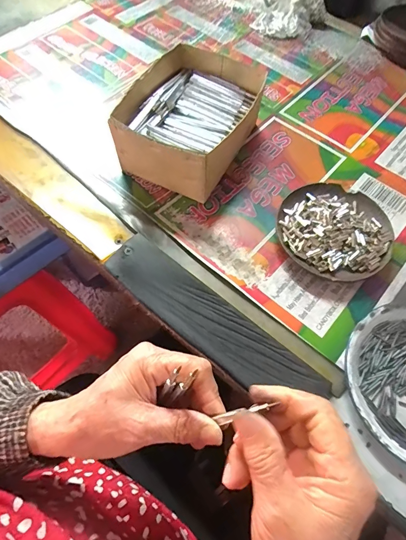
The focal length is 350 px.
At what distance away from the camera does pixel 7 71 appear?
1.523 feet

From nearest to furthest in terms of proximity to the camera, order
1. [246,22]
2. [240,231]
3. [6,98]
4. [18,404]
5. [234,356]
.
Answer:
[18,404] → [234,356] → [240,231] → [6,98] → [246,22]

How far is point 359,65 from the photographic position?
1.661ft

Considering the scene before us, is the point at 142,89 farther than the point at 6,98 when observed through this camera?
No

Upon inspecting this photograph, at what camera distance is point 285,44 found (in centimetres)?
52.1

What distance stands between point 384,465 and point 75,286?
37.09 inches

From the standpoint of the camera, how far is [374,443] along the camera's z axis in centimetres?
27.9

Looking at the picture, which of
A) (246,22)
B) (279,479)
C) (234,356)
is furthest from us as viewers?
(246,22)

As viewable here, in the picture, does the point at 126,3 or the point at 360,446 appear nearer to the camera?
the point at 360,446

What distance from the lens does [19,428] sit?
240 millimetres

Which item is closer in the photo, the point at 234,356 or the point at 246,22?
the point at 234,356

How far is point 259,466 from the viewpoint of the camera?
19.2 centimetres

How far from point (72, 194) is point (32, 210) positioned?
48 millimetres

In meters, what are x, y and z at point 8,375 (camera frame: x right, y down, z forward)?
(-0.157, 0.085, 0.280)

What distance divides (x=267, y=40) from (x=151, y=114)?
0.275 metres

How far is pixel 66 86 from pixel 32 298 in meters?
0.351

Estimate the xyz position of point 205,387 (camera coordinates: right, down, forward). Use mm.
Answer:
(2, 81, 239)

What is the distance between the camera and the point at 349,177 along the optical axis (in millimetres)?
406

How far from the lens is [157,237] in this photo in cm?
35.9

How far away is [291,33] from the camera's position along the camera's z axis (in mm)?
521

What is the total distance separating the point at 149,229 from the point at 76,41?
1.173ft

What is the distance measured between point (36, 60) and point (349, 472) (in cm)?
59.6

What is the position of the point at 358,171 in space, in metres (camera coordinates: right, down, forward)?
(0.182, -0.116, 0.411)
